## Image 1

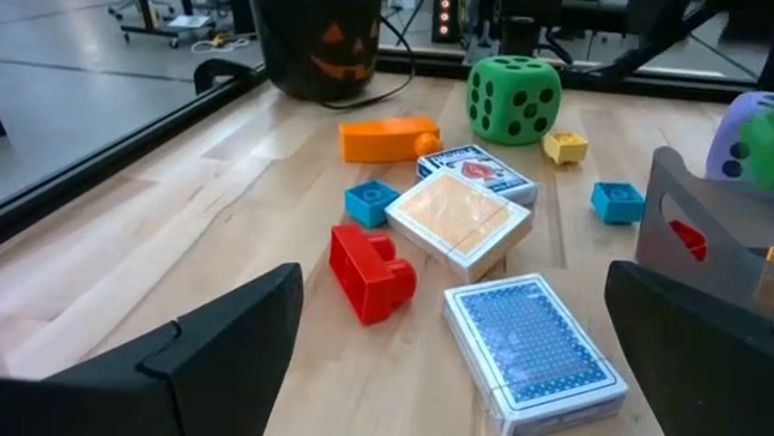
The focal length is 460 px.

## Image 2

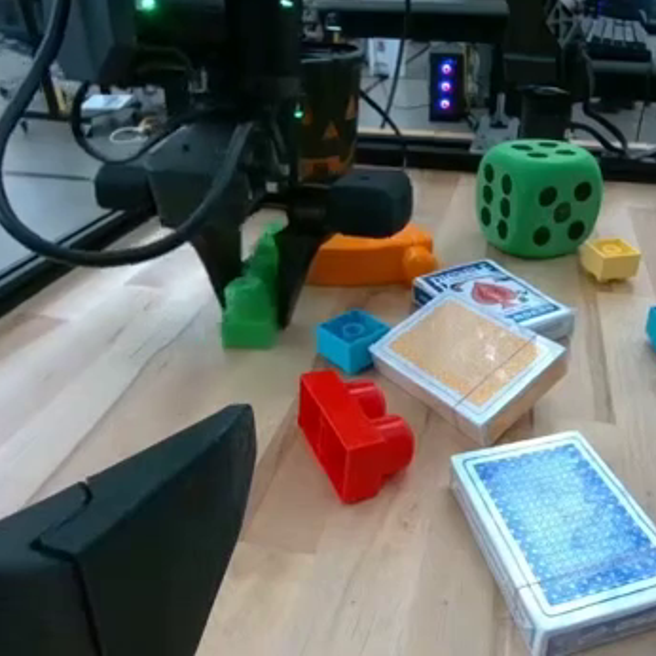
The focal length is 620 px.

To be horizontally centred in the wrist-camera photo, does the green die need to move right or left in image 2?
left

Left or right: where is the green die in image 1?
right

